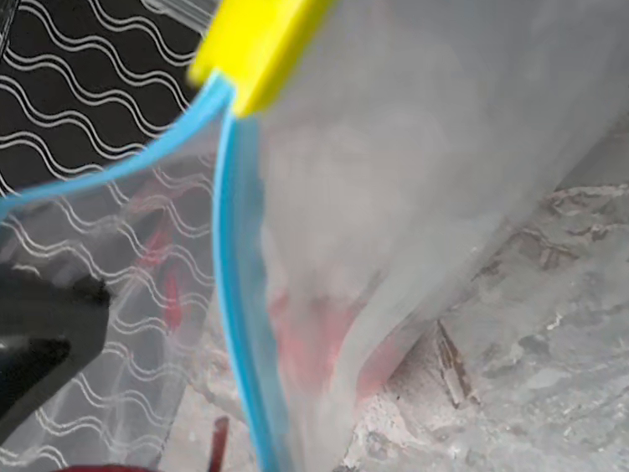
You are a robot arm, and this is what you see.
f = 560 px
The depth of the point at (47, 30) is 22.2 in.
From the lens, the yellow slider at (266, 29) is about 2.7 in away.
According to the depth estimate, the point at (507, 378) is 13.0 in from the camera.
